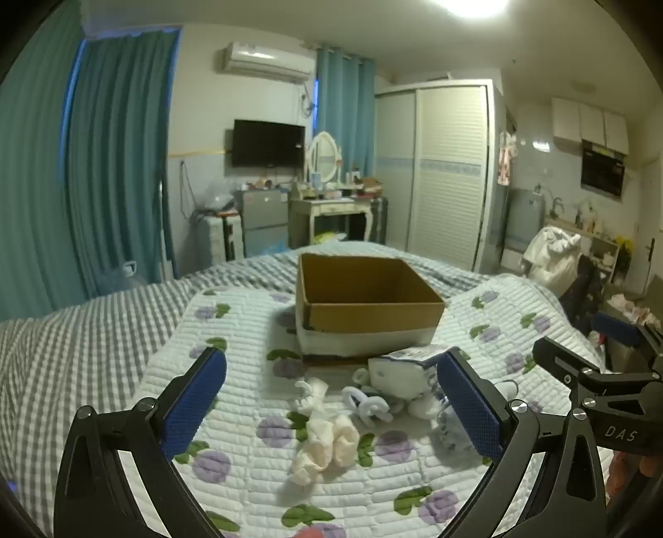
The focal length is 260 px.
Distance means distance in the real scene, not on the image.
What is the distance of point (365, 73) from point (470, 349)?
10.450 feet

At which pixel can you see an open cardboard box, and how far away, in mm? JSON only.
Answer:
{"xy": [365, 304], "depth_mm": 327}

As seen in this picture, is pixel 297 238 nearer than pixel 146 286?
No

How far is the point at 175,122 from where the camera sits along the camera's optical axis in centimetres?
148.7

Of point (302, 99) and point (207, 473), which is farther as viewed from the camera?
point (302, 99)

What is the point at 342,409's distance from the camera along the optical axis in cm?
29.9

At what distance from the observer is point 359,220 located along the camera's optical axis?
8.704ft

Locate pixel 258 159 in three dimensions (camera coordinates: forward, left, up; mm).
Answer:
(2010, 619, 1048)

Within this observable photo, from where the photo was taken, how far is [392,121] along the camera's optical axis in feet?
8.046

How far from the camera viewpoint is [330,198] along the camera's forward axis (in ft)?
7.600

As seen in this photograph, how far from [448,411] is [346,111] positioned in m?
2.924

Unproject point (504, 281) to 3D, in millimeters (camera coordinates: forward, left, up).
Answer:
(513, -426, -7)

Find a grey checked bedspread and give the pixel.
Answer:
(83, 344)

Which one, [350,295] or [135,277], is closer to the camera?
[350,295]

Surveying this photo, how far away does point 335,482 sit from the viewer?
20.3cm

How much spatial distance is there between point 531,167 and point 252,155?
3.447 metres

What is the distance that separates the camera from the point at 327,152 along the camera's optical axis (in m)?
2.414

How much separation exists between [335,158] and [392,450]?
2.690 m

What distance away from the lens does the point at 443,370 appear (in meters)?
0.102
